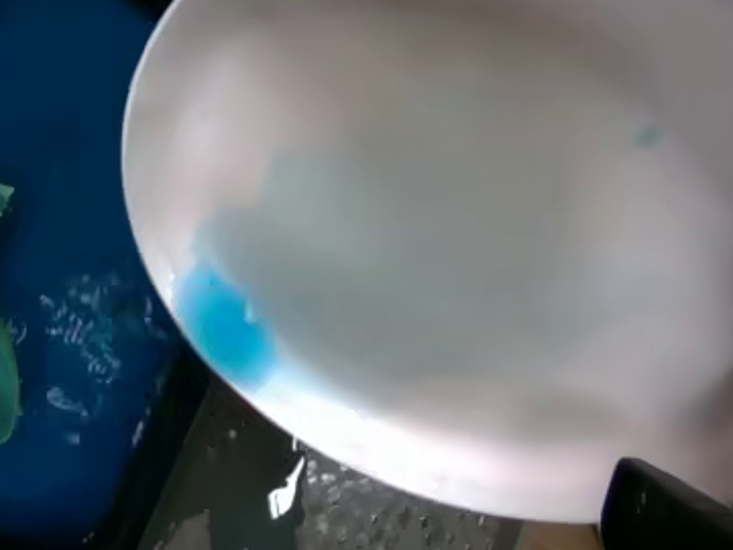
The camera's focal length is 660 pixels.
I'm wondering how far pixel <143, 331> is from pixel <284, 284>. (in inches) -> From pixel <284, 284> to pixel <143, 331> it is 6.0 in.
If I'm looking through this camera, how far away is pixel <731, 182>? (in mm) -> The camera sees pixel <731, 182> at a depth of 149 mm.
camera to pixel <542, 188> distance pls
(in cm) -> The camera sees pixel <542, 188> at a depth of 16.6 cm.
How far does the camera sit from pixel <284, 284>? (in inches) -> Along the camera's viewing axis, pixel <284, 284> is 7.9 in out.
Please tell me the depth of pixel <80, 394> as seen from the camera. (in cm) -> From the lens, pixel <80, 394> is about 30.4 cm away.
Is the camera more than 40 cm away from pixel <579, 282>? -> no
